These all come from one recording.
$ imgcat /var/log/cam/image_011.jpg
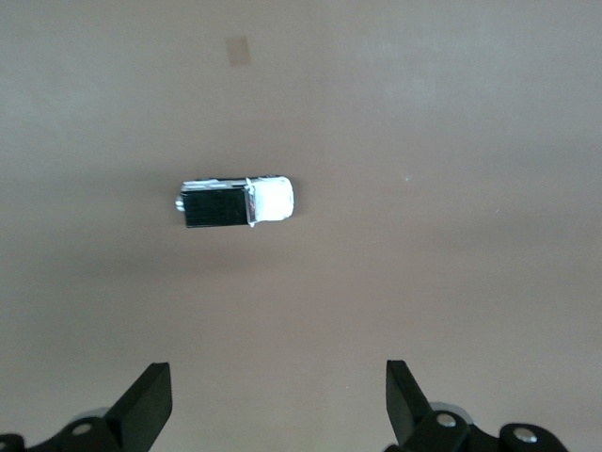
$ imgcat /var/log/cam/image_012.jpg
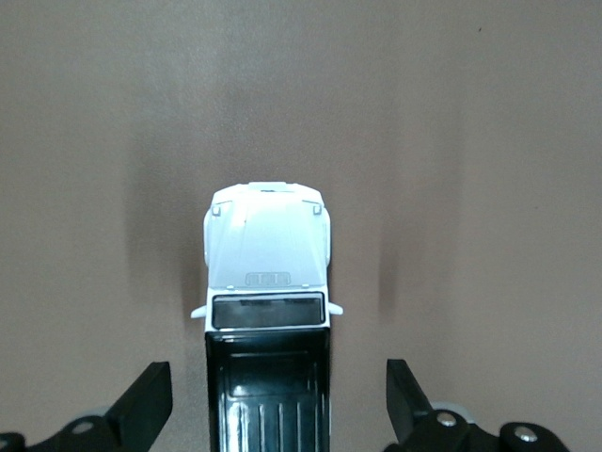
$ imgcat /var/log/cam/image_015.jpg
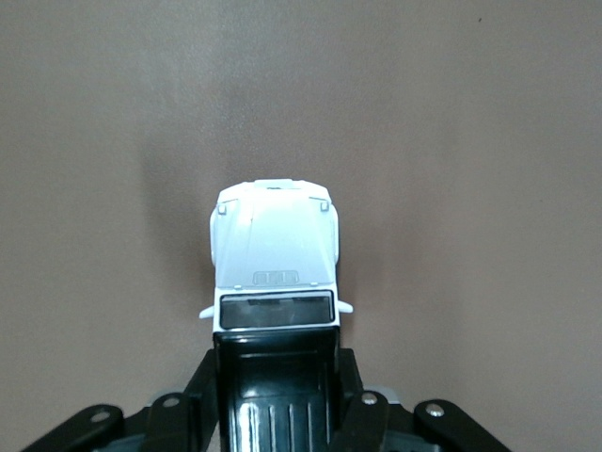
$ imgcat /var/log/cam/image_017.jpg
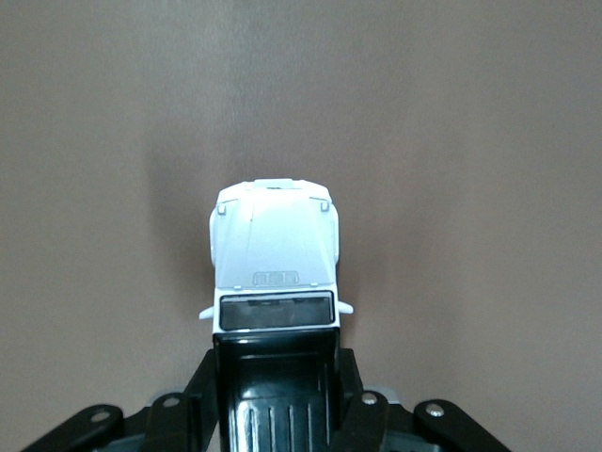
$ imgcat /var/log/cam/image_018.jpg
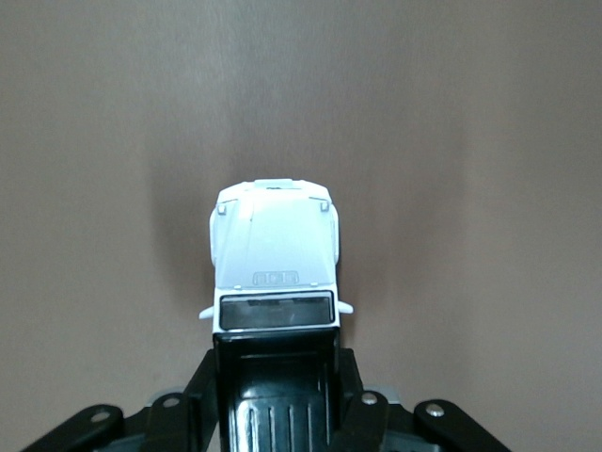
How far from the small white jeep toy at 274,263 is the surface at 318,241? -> 0.019 meters
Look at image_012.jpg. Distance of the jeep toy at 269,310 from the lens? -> 0.133 meters
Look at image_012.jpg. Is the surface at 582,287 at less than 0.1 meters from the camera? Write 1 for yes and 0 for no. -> 0
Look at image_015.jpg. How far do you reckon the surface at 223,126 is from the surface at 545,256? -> 0.168 meters
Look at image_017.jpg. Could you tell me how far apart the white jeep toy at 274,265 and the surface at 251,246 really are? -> 0.011 meters
